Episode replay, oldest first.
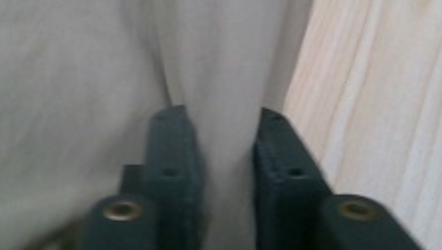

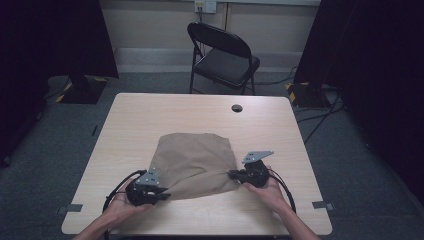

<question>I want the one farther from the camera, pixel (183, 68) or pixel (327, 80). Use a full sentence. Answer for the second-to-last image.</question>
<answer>Between pixel (183, 68) and pixel (327, 80), the greater distance from the camera belongs to pixel (327, 80).</answer>
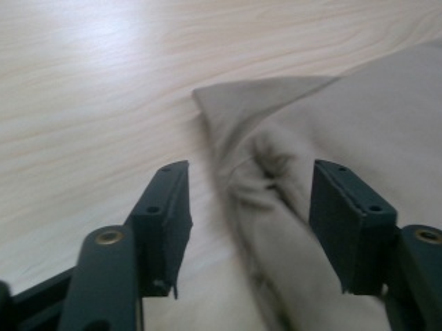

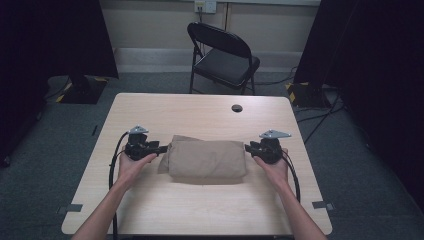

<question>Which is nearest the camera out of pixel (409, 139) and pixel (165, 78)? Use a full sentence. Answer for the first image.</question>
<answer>Between pixel (409, 139) and pixel (165, 78), the lens is nearest to pixel (165, 78).</answer>
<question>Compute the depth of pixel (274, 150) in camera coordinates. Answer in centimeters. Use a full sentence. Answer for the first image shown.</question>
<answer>The camera sees pixel (274, 150) at a depth of 8.5 cm.</answer>
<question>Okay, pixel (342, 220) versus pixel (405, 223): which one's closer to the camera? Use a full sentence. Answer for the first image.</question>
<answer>Comparing how far pixel (342, 220) and pixel (405, 223) are from the camera, the nearer is pixel (342, 220).</answer>
